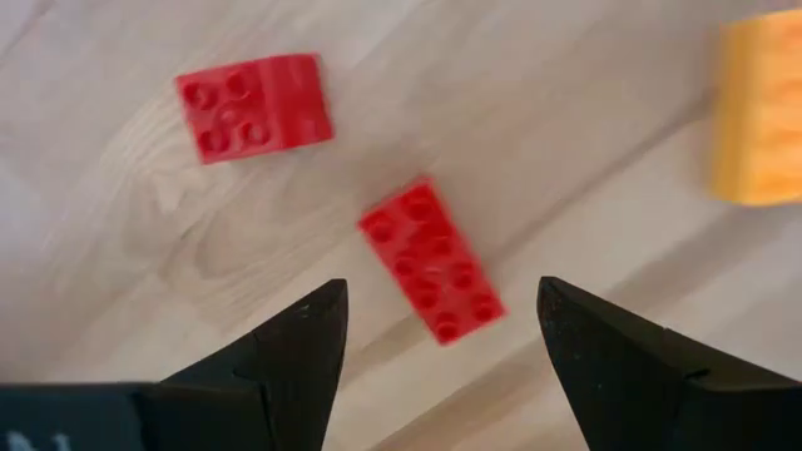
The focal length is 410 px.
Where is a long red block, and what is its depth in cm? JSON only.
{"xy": [432, 257], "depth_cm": 15.7}
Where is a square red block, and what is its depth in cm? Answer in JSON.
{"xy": [251, 105], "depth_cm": 14.1}
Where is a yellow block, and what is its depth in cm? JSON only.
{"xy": [757, 119], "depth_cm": 13.5}
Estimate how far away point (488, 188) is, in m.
0.17
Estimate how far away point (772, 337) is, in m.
0.19
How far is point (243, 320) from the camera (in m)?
0.19
